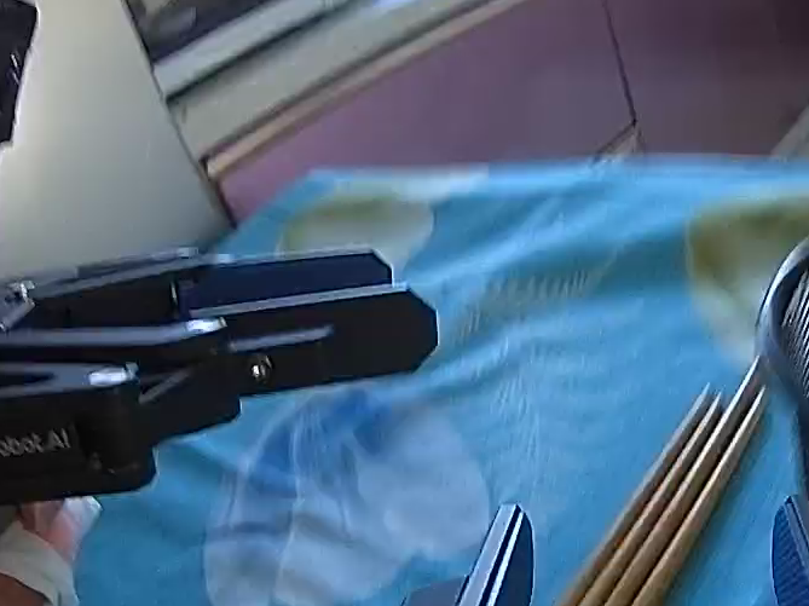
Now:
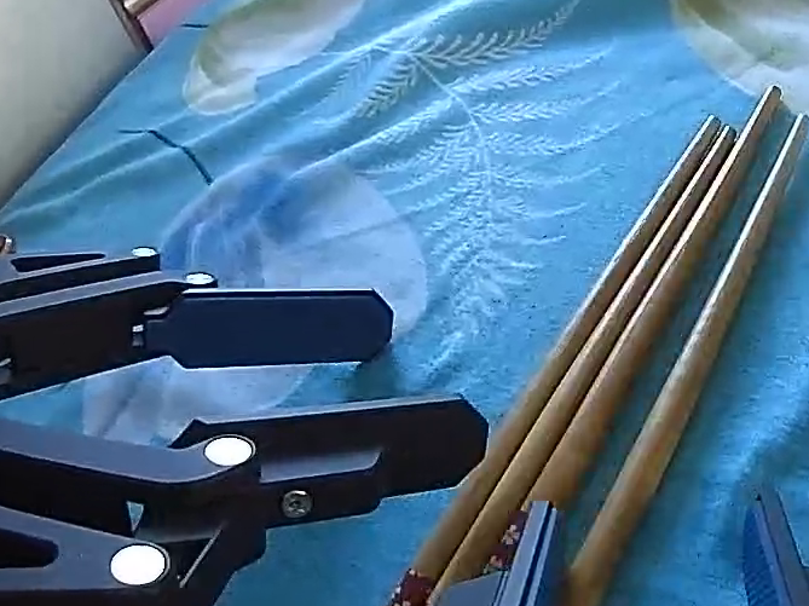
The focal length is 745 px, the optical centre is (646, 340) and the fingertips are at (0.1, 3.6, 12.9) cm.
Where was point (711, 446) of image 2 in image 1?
out of view
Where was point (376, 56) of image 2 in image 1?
[447, 290]
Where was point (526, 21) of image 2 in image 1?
[570, 273]
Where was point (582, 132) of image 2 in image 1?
[611, 388]
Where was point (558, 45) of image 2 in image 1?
[596, 299]
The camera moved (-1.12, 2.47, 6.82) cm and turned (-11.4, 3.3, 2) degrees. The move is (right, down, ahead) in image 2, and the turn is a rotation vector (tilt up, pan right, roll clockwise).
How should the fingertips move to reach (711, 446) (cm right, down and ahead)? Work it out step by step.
In image 1: out of view, so can't triangulate
Depth ≈ 13.9 cm
Right of the camera = (x − centre x) × depth ÷ focal length = (711 − 646) × 13.9 ÷ 745 = 1.2 cm
Down from the camera = (y − centre y) × depth ÷ focal length = (446 − 340) × 13.9 ÷ 745 = 2.0 cm
From the fingertips = (right, down, depth) − fingertips = (1.2, 2.0, 13.9) − (0.1, 3.6, 12.9) = (1.1, -1.6, 1.0) cm
Is that point where the fingertips would close? maybe
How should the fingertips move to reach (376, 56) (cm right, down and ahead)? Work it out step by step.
In image 1: (447, 290)
Lens distortion: too large to triangulate
Depth ≈ 27.6 cm
Right of the camera ≈ -11.1 cm
Down from the camera ≈ -11.7 cm
From the fingertips = (right, down, depth) − fingertips = (-11.1, -11.7, 27.6) − (0.1, 3.6, 12.9) = (-11.2, -15.3, 14.7) cm
Is that point where the fingertips would close? no
